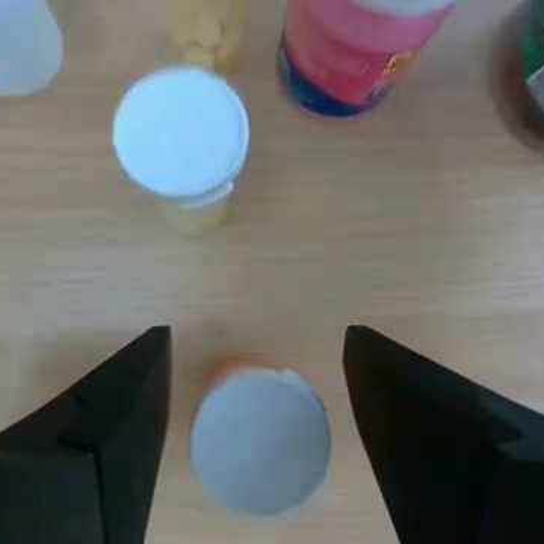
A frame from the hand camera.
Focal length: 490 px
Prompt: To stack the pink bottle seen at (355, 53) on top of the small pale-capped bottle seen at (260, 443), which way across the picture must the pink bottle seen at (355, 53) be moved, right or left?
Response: Left

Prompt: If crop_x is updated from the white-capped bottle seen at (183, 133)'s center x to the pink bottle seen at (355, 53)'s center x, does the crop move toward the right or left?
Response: Right

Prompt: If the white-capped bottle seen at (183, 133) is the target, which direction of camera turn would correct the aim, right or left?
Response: Left

